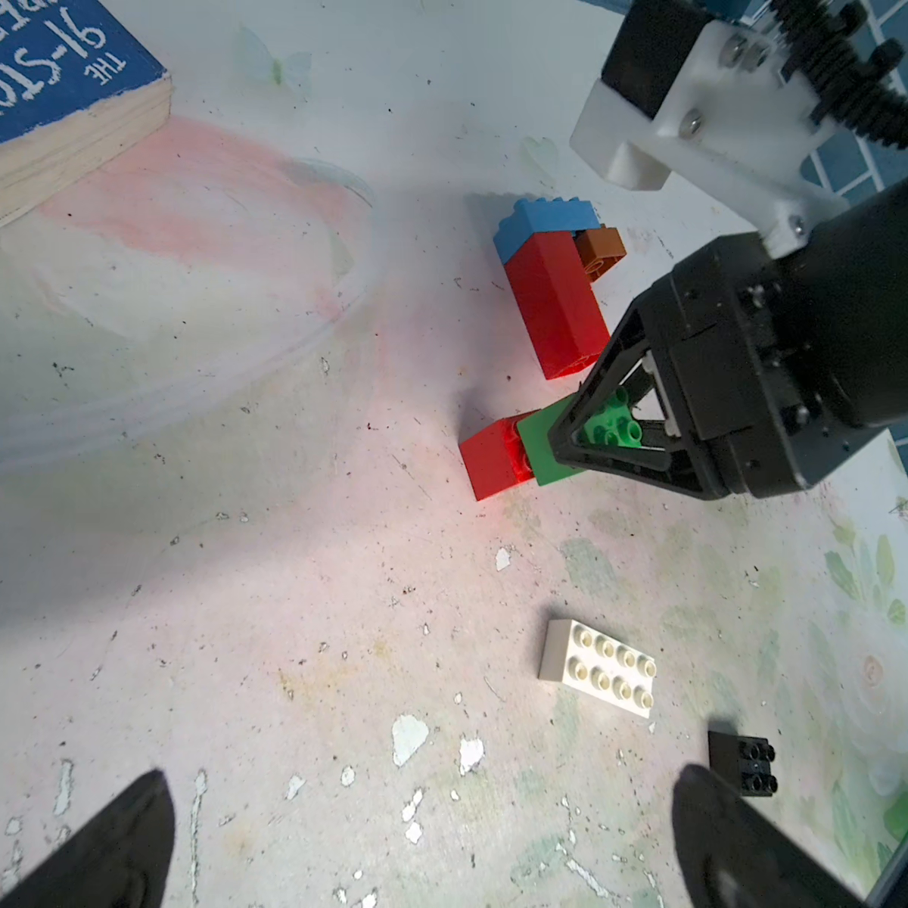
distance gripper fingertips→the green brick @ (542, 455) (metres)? 0.168m
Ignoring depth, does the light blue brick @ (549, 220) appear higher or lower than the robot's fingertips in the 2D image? Higher
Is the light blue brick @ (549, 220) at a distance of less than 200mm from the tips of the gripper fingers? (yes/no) No
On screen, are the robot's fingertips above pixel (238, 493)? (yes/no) No
